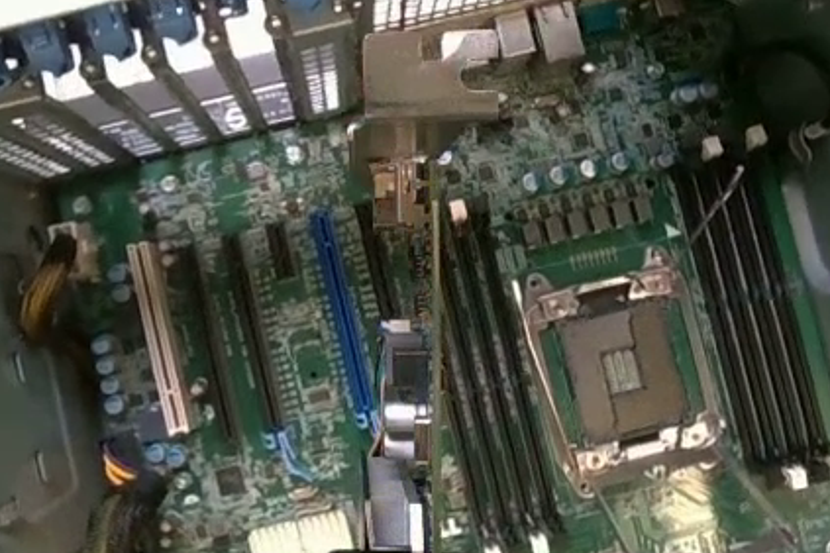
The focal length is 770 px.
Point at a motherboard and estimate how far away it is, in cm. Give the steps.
Pixel: (640, 446)
Edges: (109, 467), (810, 306)
Span in pixels = √((810 - 109)² + (467 - 306)²) = 719 px
Real span ≈ 31.5 cm
Distance from the camera = focal length · real span / span in pixels = 770 · 31.5 / 719 = 33.7 cm
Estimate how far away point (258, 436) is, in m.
0.346
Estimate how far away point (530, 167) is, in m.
0.351
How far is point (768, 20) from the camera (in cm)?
32.9
